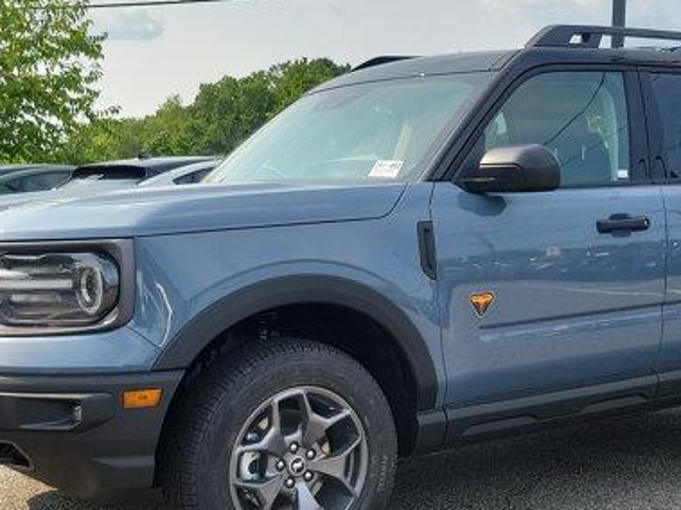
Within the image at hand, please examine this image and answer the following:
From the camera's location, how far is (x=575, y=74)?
4.64 metres

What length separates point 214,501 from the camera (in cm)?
357

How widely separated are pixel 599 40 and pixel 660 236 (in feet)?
2.96

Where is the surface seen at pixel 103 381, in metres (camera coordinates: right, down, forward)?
(-0.71, 0.38, 3.40)

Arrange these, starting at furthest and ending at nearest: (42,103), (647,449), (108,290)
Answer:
(42,103), (647,449), (108,290)

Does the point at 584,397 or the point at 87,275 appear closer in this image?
the point at 87,275

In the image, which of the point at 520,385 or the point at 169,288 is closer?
the point at 169,288

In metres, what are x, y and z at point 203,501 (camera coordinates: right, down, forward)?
(-0.43, 0.78, 3.55)

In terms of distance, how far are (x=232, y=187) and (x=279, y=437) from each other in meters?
0.88

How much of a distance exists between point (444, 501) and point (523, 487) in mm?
429

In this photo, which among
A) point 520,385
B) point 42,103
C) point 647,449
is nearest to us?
point 520,385

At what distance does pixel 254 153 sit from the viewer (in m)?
5.01

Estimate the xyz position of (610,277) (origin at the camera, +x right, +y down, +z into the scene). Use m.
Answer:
(1.07, 0.09, 4.44)

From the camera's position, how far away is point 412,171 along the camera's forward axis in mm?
4156

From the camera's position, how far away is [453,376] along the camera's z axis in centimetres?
404

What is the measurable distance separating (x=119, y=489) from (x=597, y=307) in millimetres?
1996

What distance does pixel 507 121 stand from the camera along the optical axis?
4399mm

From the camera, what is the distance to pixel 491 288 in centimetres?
408

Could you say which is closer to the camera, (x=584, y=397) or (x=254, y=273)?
(x=254, y=273)

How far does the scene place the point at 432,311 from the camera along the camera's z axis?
156 inches

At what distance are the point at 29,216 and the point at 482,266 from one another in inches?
62.0

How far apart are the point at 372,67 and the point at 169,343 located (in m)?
2.13

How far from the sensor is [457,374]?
4.05m
